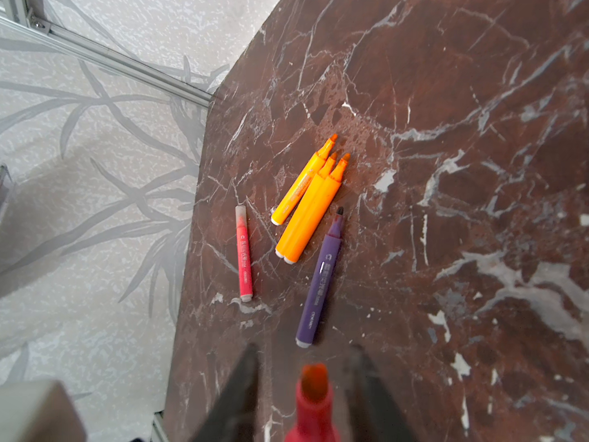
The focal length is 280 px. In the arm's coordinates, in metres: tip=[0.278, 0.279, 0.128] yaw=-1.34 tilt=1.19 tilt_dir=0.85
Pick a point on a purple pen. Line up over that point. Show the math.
Purple pen: pixel (324, 267)
Going straight down, the gripper lands at: (296, 356)
Error right in the picture ≈ -0.102 m (measured parallel to the ground, though from here the point appears right of the landing spot)
Error up in the picture ≈ 0.052 m
Picture right, in the arm's axes = (cos(yaw), sin(yaw)) = (cos(-1.34), sin(-1.34)) = (0.229, -0.973)
Picture up, in the arm's axes = (-sin(yaw), cos(yaw)) = (0.973, 0.229)
Move = error right × picture right + error up × picture up = -0.102 × (0.229, -0.973) + 0.052 × (0.973, 0.229) = (0.027, 0.111) m
New position = tip + move = (0.278, 0.279) + (0.027, 0.111) = (0.305, 0.390) m
Distance to move = √(0.027² + 0.111²) = 0.114 m
Lined up before moving (within 0.02 m)? 0.114 ≥ 0.02, so no
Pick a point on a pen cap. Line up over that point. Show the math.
Pen cap: pixel (240, 207)
Going straight down, the gripper lands at: (296, 356)
Error right in the picture ≈ -0.285 m
Error up in the picture ≈ 0.159 m
Picture right, in the arm's axes = (cos(yaw), sin(yaw)) = (cos(-1.34), sin(-1.34)) = (0.229, -0.973)
Picture up, in the arm's axes = (-sin(yaw), cos(yaw)) = (0.973, 0.229)
Move = error right × picture right + error up × picture up = -0.285 × (0.229, -0.973) + 0.159 × (0.973, 0.229) = (0.089, 0.314) m
New position = tip + move = (0.278, 0.279) + (0.089, 0.314) = (0.367, 0.593) m
Distance to move = √(0.089² + 0.314²) = 0.326 m
Lined up before moving (within 0.02 m)? 0.326 ≥ 0.02, so no
